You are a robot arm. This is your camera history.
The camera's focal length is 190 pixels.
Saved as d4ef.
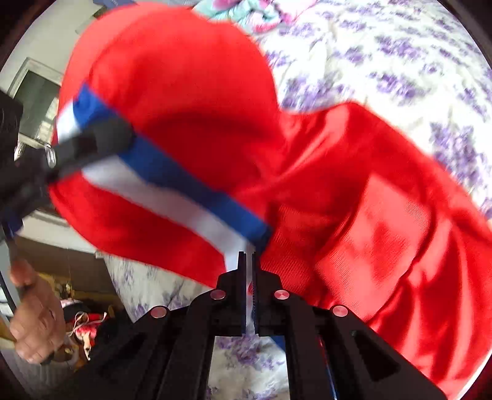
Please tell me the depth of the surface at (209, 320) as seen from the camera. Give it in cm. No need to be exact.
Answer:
6
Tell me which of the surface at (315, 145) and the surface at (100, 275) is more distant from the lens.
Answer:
surface at (100, 275)
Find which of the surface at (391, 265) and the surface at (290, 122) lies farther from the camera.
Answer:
surface at (290, 122)
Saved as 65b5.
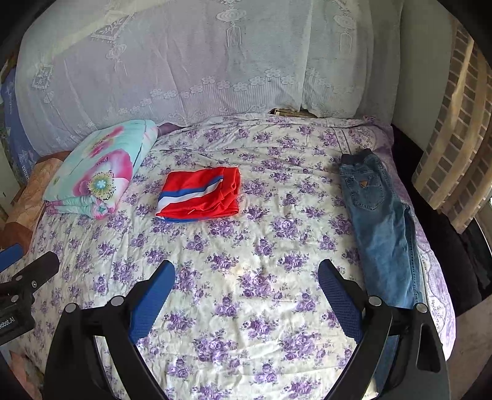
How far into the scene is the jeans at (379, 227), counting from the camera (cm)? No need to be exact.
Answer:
38
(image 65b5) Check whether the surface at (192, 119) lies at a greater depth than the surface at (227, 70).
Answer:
yes
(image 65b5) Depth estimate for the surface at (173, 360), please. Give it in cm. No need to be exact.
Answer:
25
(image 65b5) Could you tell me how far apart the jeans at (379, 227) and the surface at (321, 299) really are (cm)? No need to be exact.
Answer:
23
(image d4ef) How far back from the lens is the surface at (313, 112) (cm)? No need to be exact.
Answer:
15
